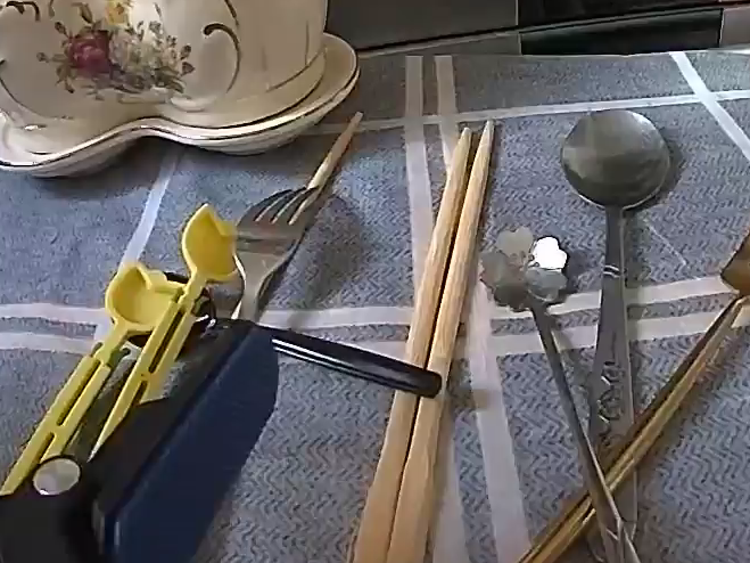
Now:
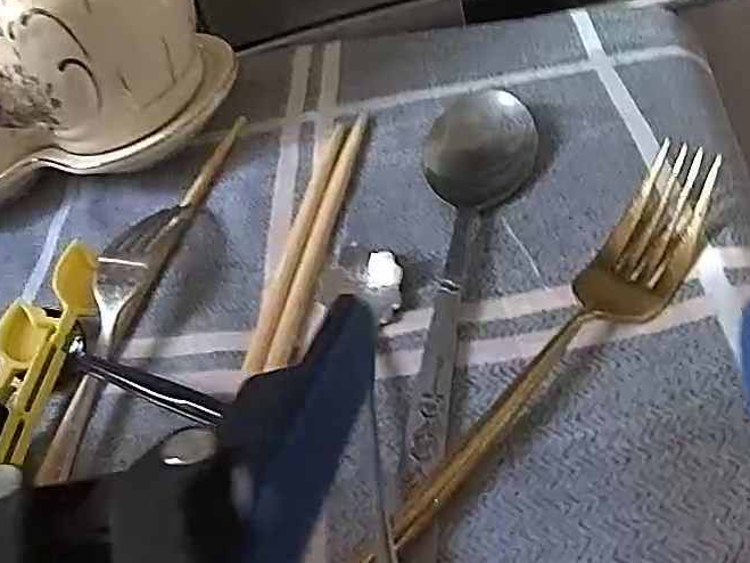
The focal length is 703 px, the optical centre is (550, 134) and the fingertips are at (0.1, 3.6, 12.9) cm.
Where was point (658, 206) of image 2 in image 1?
out of view
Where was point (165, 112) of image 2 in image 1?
[289, 97]
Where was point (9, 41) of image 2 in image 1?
out of view
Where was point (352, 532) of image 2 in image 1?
[548, 489]
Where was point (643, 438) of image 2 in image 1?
out of view
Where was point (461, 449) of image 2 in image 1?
[653, 409]
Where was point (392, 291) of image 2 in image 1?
[556, 274]
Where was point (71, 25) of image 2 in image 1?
out of view
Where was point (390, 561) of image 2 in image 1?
[608, 506]
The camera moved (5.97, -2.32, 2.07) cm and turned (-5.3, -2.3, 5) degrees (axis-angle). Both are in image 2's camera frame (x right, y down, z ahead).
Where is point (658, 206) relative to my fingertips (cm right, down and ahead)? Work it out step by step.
Same point in image 1: out of view, so can't triangulate
Estimated depth ≈ 21.6 cm
Right of the camera = (x − centre x) × depth / focal length = (658 − 550) × 21.6 / 703 = 3.3 cm
Down from the camera = (y − centre y) × depth / focal length = (206 − 134) × 21.6 / 703 = 2.2 cm
From the fingertips = (right, down, depth) − fingertips = (3.3, 2.2, 21.6) − (0.1, 3.6, 12.9) = (3.2, -1.4, 8.7) cm
Would closing now pinch that exact spot? no
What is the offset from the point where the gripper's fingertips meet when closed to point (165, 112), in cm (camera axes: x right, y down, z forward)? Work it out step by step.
Same point in image 1: (289, 97)
Lens distortion: too large to triangulate
Estimated depth ≈ 25.2 cm
Right of the camera ≈ -15.5 cm
Down from the camera ≈ -0.9 cm
From the fingertips = (right, down, depth) − fingertips = (-15.5, -0.9, 25.2) − (0.1, 3.6, 12.9) = (-15.6, -4.5, 12.3) cm
Would closing now pinch that exact spot? no
